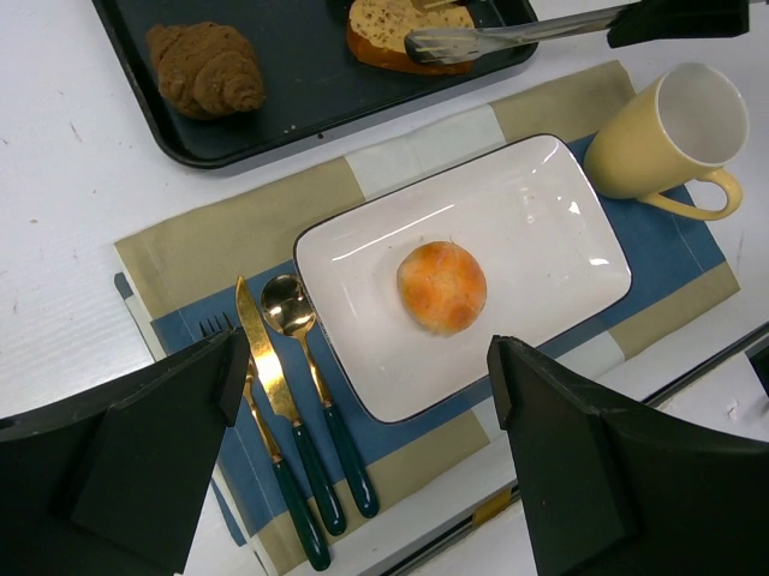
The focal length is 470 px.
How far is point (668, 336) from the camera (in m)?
0.416
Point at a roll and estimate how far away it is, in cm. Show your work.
Position in the image: (442, 286)
Edges: (409, 254), (475, 319)
Size in pixels = √((475 − 409)² + (319 − 254)²) = 93 px
Physical size ≈ 6.6 cm
Depth = focal length × physical size / size in pixels = 470 × 6.6 / 93 = 33.4 cm
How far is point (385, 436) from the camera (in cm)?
34.8
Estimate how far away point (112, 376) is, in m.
0.319
